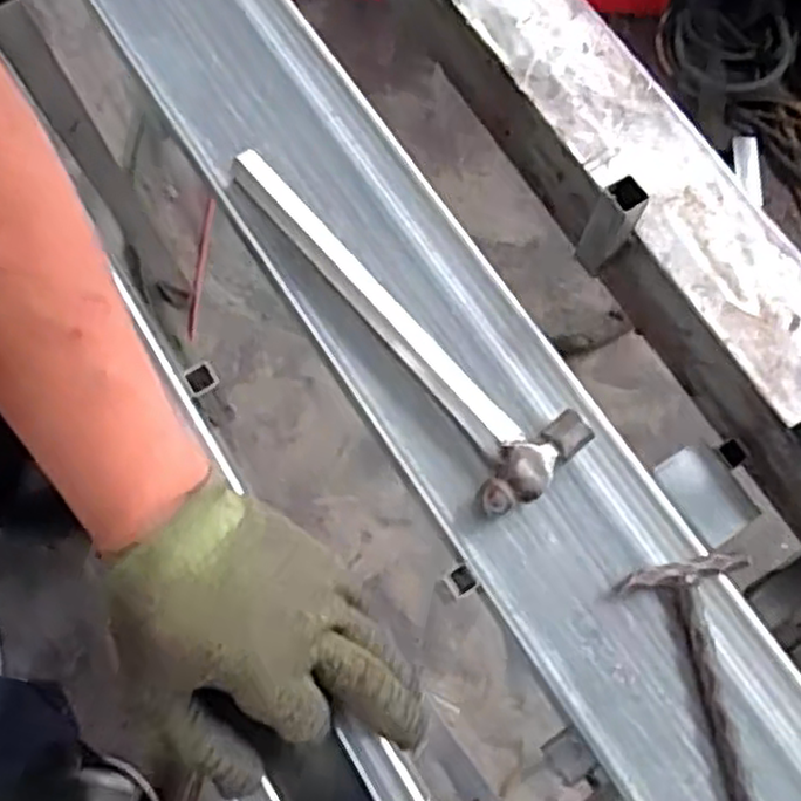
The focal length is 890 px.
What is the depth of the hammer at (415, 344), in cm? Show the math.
Edges: (248, 150), (517, 509)
Actual size across the view: about 33.4 cm
Apparent size = sqrt((517 - 248)^2 + (509 - 150)^2) = 449 px
Distance from the camera = focal length * actual size / apparent size = 890 * 33.4 / 449 = 66.2 cm
